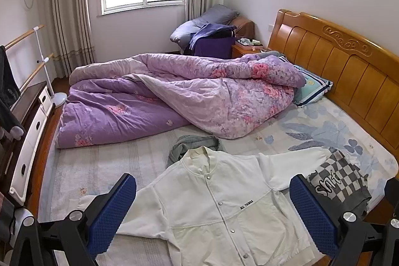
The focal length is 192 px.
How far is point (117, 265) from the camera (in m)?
0.463
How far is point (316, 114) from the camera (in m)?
1.224
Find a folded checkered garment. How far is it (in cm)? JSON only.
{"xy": [341, 183], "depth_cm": 65.4}
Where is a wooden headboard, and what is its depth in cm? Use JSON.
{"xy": [354, 76], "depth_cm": 111.9}
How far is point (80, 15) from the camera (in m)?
2.034
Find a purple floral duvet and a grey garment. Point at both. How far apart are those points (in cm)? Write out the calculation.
Purple floral duvet: at (181, 95), depth: about 101.5 cm
Grey garment: at (194, 146), depth: about 91.7 cm
Difference across the image: about 26.8 cm
Depth difference = 101.5 - 91.7 = 9.8 cm
Straight-line distance = sqrt(difference across the image^2 + depth difference^2) = sqrt(26.8^2 + 9.8^2) = 28.5 cm
